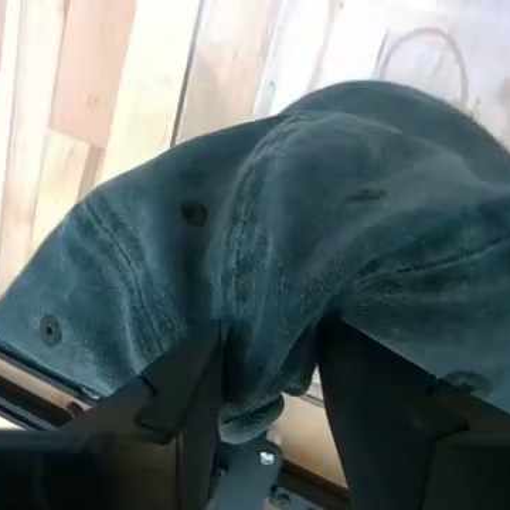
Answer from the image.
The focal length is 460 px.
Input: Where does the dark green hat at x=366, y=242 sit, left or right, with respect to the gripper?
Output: right
